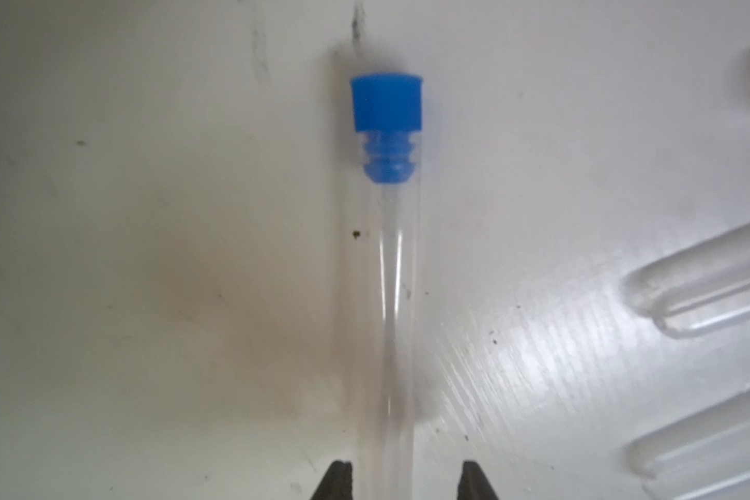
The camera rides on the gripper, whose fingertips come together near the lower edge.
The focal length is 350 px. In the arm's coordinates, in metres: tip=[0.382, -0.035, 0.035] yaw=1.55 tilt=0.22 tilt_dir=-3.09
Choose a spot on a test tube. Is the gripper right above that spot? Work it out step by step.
Test tube: at (384, 94)
Spot straight below the gripper: (407, 433)
Error right in the image: about -0.004 m
Error up in the image: about 0.091 m
Image right, in the arm's axes = (cos(yaw), sin(yaw)) = (cos(1.55), sin(1.55)) = (0.021, 1.000)
Image up, in the arm's axes = (-sin(yaw), cos(yaw)) = (-1.000, 0.021)
Move = error right * image right + error up * image up = -0.004 * (0.021, 1.000) + 0.091 * (-1.000, 0.021) = (-0.091, -0.002) m
Goal = tip + move = (0.382, -0.035) + (-0.091, -0.002) = (0.291, -0.037) m
Length of the move = sqrt((-0.091)^2 + (-0.002)^2) = 0.091 m
Lined up (within 0.02 m)? 0.091 >= 0.02, so no
